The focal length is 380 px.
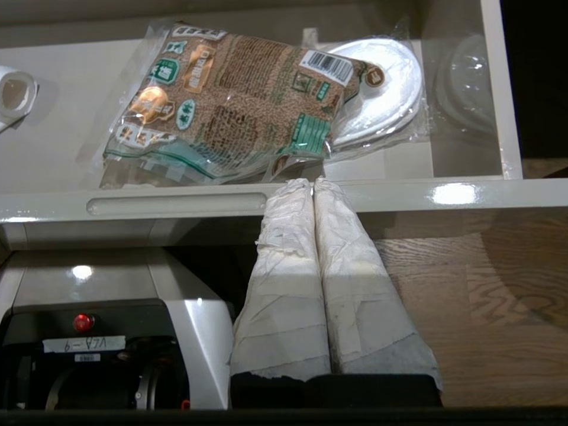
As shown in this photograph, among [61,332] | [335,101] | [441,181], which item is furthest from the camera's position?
[61,332]

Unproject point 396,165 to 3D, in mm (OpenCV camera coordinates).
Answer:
(135, -55, 470)

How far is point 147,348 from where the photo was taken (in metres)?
0.60

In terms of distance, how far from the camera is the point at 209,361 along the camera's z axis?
0.58m

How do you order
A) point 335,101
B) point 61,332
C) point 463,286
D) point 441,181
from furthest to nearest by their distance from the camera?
1. point 463,286
2. point 61,332
3. point 335,101
4. point 441,181

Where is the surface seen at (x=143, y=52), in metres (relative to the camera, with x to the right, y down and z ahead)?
(-0.180, -0.205, 0.494)

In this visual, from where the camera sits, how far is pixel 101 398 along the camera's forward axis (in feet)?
1.95

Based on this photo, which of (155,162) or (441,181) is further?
(155,162)

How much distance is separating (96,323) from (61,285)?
84 mm

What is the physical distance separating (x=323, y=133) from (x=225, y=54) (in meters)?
0.14

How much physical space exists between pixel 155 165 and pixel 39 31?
0.949 feet

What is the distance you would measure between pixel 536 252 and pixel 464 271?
0.16 metres

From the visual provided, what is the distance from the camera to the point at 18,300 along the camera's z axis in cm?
60.2

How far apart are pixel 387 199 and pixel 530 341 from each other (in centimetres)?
76.4

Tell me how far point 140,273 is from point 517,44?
94.7 centimetres

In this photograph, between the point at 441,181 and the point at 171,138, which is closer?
the point at 441,181

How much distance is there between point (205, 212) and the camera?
0.830ft

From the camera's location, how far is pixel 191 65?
423mm

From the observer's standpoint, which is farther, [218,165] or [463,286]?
[463,286]

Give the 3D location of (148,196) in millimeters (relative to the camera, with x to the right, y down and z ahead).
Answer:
(-90, -10, 256)

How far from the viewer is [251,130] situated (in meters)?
0.41

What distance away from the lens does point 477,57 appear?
0.35m

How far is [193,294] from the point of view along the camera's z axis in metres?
0.60
